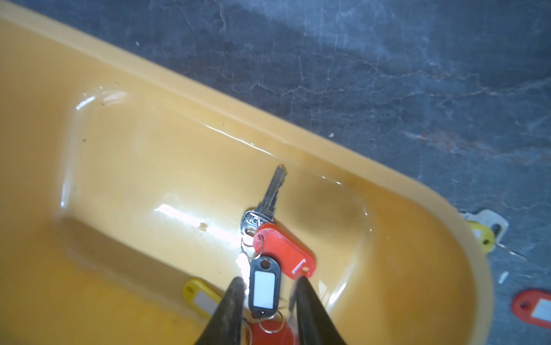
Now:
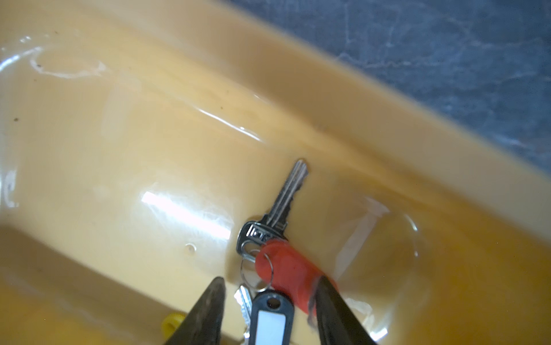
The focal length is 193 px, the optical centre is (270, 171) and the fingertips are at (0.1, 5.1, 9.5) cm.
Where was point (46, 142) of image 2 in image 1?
[104, 155]
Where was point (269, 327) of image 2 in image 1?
[263, 283]
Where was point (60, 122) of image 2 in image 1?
[115, 140]
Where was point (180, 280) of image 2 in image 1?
[197, 252]
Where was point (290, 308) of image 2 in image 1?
[278, 268]
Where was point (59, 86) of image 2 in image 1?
[115, 116]
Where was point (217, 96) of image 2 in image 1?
[220, 117]
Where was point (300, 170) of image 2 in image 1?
[281, 172]
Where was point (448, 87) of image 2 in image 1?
[369, 103]
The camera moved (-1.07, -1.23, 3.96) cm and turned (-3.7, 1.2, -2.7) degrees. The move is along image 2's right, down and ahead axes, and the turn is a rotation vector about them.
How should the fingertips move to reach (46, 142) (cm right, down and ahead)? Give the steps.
Same point in image 1: (104, 155)
Lens distortion: small
With the camera's turn undone = (104, 155) rotated by (3.7, -1.2, 2.7) degrees = (97, 134)
Disparity in x = 97 - 46 = 51 px
Pixels from centre = 97 - 270 = -173 px
Depth = (focal length · move right - pixels from centre · move ahead) / disparity = (193 · (-1.07) - (-173) · 3.96) / 51 = (-206.51 - (-685.08)) / 51 = 478.57 / 51 = 9.4 cm
Right of the camera = (x - centre x) · depth / focal length = (46 - 270) · 9.4 / 193 = -10.9 cm
Down from the camera = (y - centre y) · depth / focal length = (142 - 171) · 9.4 / 193 = -1.4 cm
From the fingertips = (right, down, depth) - fingertips = (-10.9, -1.4, 9.4) - (0.1, 5.1, 9.5) = (-11.0, -6.5, -0.1) cm
Between the fingers? no
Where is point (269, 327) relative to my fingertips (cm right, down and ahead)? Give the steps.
Same point in image 1: (263, 283)
Lens distortion: small
With the camera's turn undone = (263, 283) rotated by (3.7, -1.2, 2.7) degrees = (254, 267)
Disparity in y = 267 - 327 = -60 px
Pixels from centre = 267 - 171 = 96 px
Depth = (focal length · move down - pixels from centre · move ahead) / disparity = (193 · (-1.23) - 96 · 3.96) / (-60) = (-237.39 - 380.16) / (-60) = -617.55 / (-60) = 10.3 cm
Right of the camera ≈ 0.0 cm
Down from the camera ≈ 7.7 cm
From the fingertips = (right, down, depth) - fingertips = (0.0, 7.7, 10.3) - (0.1, 5.1, 9.5) = (-0.1, 2.6, 0.8) cm
Between the fingers? no
